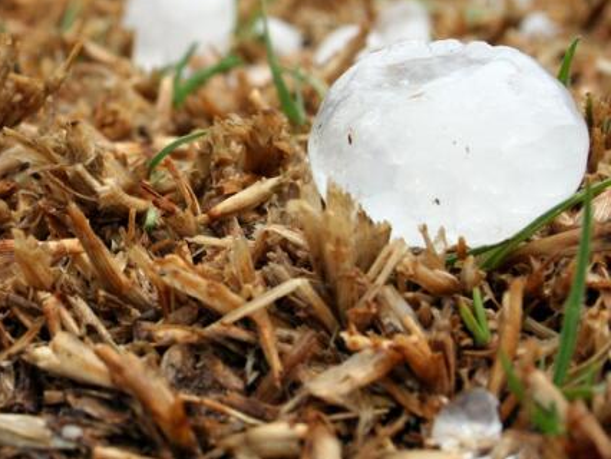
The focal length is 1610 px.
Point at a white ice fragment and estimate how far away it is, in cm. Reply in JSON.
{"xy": [449, 138], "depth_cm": 23.7}
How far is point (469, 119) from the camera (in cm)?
23.7
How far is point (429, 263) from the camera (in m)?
0.237
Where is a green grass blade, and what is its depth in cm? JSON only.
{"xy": [574, 297], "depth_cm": 21.8}
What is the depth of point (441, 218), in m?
0.239
